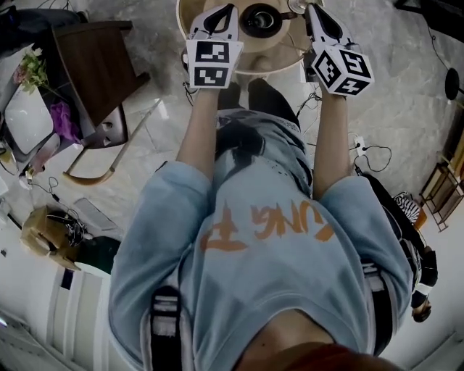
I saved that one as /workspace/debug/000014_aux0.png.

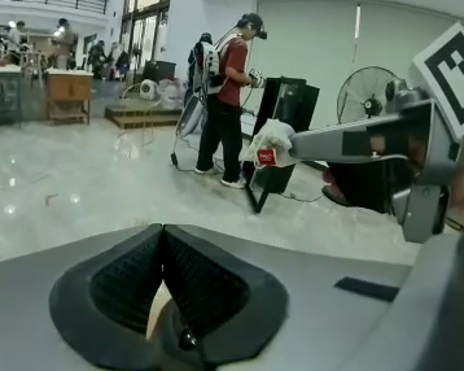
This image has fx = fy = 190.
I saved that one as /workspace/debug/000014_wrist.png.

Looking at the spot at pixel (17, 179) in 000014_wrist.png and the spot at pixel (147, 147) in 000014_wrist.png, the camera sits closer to the spot at pixel (17, 179) in 000014_wrist.png.
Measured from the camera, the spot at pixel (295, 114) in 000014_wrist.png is 1.36 m away.
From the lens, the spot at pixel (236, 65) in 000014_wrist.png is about 1.34 m away.
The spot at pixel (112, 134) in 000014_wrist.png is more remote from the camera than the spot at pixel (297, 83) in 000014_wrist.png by 0.88 m.
